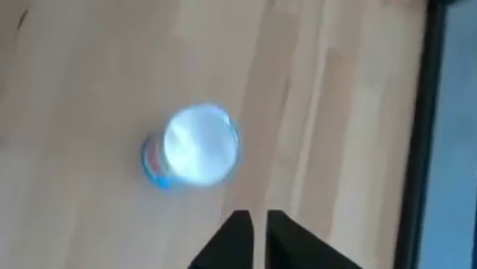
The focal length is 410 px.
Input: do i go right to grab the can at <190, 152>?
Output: no
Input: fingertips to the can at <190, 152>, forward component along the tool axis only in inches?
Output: 8.7
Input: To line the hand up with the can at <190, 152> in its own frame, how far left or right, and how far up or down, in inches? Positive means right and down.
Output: [-1.2, 2.4]
